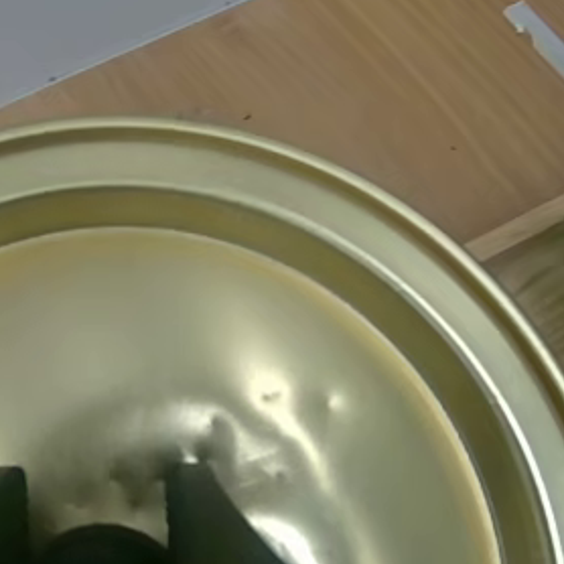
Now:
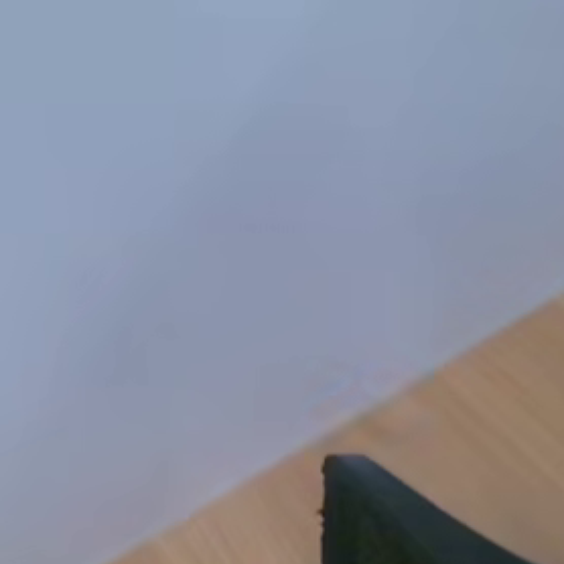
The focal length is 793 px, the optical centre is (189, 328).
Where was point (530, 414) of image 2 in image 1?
[424, 35]
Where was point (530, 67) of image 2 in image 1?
out of view
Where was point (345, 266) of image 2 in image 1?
out of view
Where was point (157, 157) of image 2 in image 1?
out of view
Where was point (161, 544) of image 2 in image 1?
out of view
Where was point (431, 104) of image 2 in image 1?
out of view
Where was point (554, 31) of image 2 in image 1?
out of view
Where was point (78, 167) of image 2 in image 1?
out of view
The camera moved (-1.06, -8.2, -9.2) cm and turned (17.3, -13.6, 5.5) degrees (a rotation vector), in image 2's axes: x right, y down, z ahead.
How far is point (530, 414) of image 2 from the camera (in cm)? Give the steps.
Match in image 1: (424, 35)
Lens distortion: small
Corrected for the turn = (424, 35) rotated by (-17.3, 13.6, -5.5) degrees = (604, 241)
Parallax in y = 241 - 414 = -173 px
Pixels from centre = 241 - 328 = -87 px
Depth = (focal length × move down - pixels from centre × move ahead) / parallax = (793 × (-8.2) - (-87) × (-9.2)) / (-173) = (-6502.6 - 800.4) / (-173) = -7303 / (-173) = 42.2 cm
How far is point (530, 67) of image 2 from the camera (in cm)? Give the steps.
Match in image 1: out of view, so can't triangulate
Depth ≈ 33.3 cm
